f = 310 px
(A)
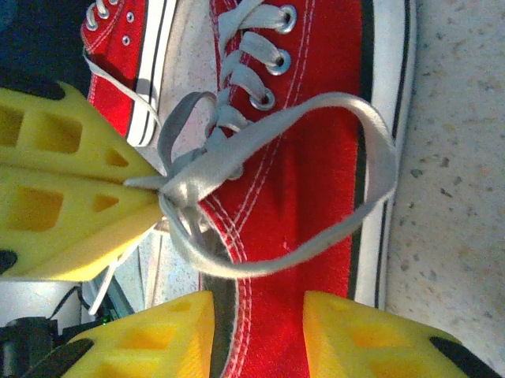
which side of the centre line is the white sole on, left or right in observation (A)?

Left

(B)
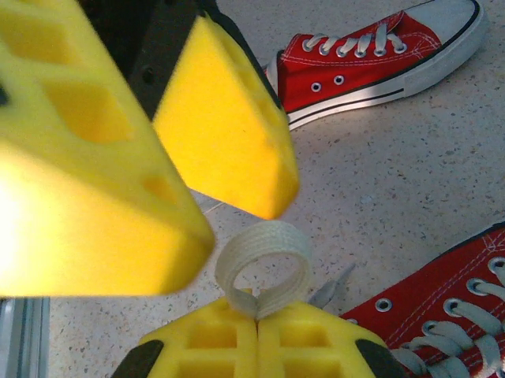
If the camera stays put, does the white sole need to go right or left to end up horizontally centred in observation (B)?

Left

